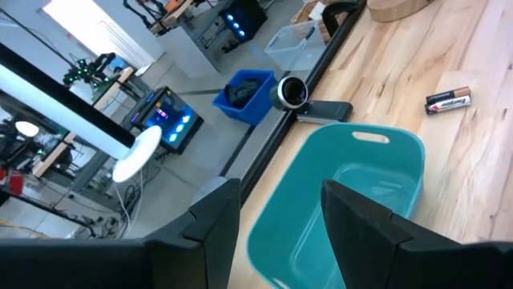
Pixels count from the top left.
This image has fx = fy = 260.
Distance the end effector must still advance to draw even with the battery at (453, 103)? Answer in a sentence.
Along where the gripper points, the separation between its tips and the battery at (453, 103) is 0.240 m.
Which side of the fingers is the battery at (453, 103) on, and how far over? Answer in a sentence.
I need to move sideways to line up with the battery at (453, 103), and the move is 0.243 m right.
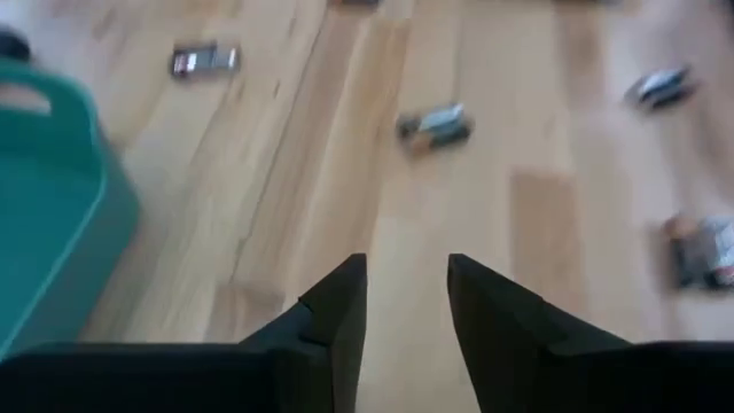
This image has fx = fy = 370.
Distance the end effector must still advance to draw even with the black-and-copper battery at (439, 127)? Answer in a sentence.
Along where the gripper points, the separation between its tips and the black-and-copper battery at (439, 127) is 0.171 m.
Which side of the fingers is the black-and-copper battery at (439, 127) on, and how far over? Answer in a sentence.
I need to move sideways to line up with the black-and-copper battery at (439, 127), and the move is 0.038 m right.
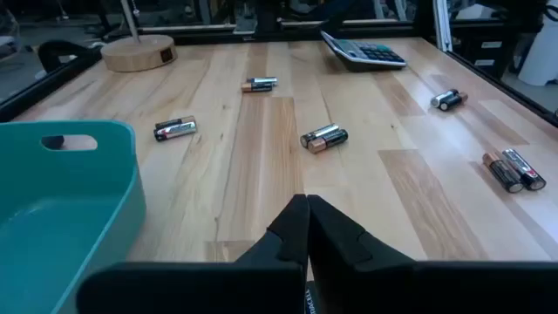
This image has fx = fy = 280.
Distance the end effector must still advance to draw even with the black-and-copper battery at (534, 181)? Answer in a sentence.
Along where the gripper points, the separation between its tips and the black-and-copper battery at (534, 181) is 0.140 m.
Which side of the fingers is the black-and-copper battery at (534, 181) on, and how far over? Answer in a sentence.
I need to move sideways to line up with the black-and-copper battery at (534, 181), and the move is 0.222 m right.
